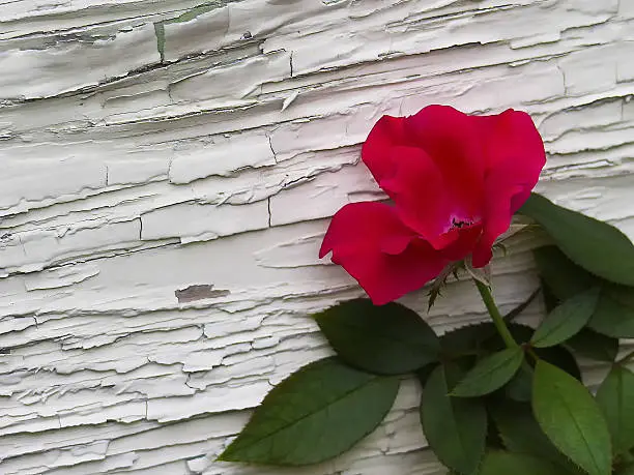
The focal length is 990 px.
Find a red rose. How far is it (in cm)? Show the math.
Position in the image: (435, 197)
Edges: (346, 269), (528, 116)
Apparent span = √((528 − 346)² + (269 − 116)²) = 238 px
True span ≈ 7.3 cm
Distance = focal length × true span ÷ apparent span = 990 × 7.3 ÷ 238 = 30.4 cm
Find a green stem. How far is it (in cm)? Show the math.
Position in the image: (495, 315)
Edges: (474, 279), (513, 347)
Apparent span = √((513 − 474)² + (347 − 279)²) = 78 px
True span ≈ 2.6 cm
Distance = focal length × true span ÷ apparent span = 990 × 2.6 ÷ 78 = 33.0 cm
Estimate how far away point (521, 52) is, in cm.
33.2
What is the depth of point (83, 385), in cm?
33.1
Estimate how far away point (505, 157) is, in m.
0.303
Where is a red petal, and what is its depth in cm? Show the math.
Position in the image: (507, 172)
Edges: (486, 263), (519, 112)
Apparent span = √((519 − 486)² + (263 − 112)²) = 155 px
True span ≈ 4.7 cm
Distance = focal length × true span ÷ apparent span = 990 × 4.7 ÷ 155 = 30.0 cm
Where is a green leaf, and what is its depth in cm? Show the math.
Position in the image: (314, 416)
Edges: (221, 457), (397, 379)
Apparent span = √((397 − 221)² + (457 − 379)²) = 193 px
True span ≈ 6.4 cm
Distance = focal length × true span ÷ apparent span = 990 × 6.4 ÷ 193 = 32.8 cm
